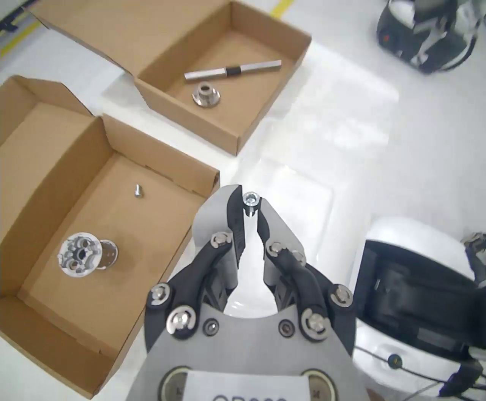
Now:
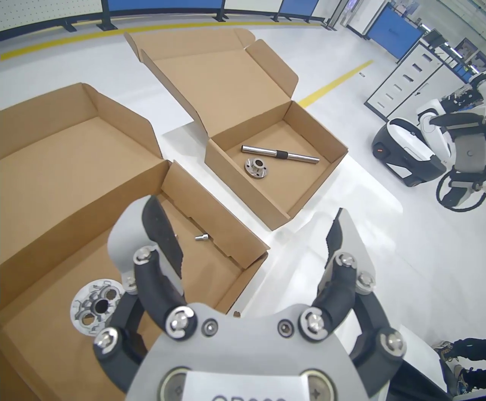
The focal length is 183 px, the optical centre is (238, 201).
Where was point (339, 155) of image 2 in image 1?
[303, 48]
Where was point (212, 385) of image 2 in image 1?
on the gripper
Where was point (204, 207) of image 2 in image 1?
[148, 151]
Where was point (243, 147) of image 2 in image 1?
[185, 76]
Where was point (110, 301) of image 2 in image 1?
[86, 248]
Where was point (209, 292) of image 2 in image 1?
[180, 226]
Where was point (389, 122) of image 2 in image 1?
[391, 1]
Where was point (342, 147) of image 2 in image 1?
[304, 36]
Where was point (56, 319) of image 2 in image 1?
[62, 275]
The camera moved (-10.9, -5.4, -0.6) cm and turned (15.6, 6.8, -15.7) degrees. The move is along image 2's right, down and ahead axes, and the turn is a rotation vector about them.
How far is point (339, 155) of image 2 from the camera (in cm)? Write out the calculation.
Match in image 1: (303, 48)
Lens distortion: too large to triangulate
Estimated depth ≈ 48.6 cm
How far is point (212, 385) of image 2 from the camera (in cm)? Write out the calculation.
Match in image 1: it moves with the camera, so can't triangulate
Estimated depth ≈ 4.6 cm
